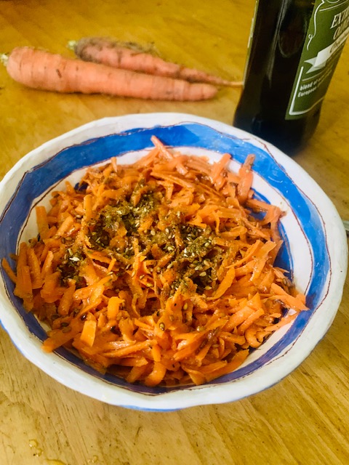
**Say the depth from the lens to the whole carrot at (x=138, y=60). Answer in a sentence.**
The whole carrot at (x=138, y=60) has a depth from the camera of 61.1 cm.

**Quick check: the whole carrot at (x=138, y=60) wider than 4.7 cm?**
no

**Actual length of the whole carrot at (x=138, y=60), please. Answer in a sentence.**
The span of the whole carrot at (x=138, y=60) along its longest direction is 17.0 cm.

